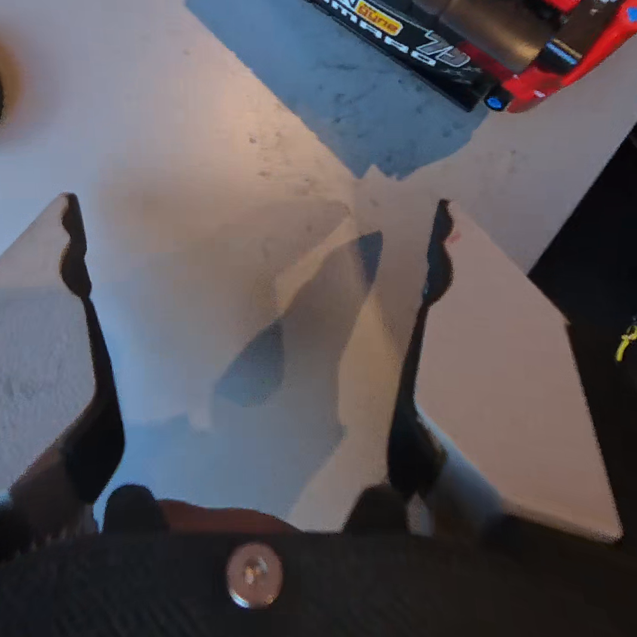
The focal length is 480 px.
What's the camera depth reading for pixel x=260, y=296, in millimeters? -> 174 millimetres
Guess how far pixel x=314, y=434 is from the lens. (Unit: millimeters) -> 190 millimetres
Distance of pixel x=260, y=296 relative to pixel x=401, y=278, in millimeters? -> 55 millimetres
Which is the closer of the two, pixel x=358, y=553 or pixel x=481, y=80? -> pixel x=358, y=553
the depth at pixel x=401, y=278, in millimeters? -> 189 millimetres
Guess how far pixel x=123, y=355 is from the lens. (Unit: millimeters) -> 163 millimetres
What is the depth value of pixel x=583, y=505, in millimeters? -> 69 millimetres
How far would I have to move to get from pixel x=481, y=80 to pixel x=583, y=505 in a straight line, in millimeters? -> 122 millimetres
